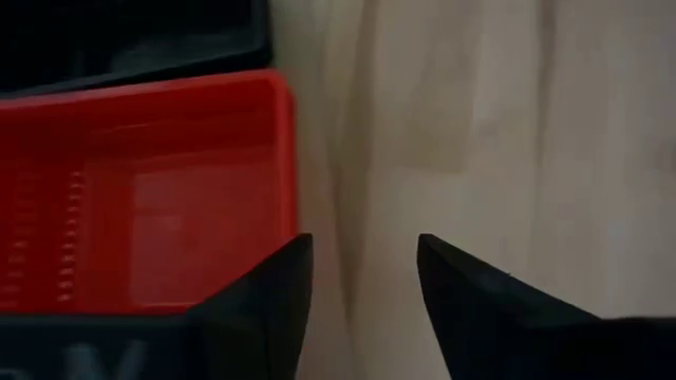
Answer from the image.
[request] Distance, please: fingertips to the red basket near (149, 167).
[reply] Roughly 17.2 cm.
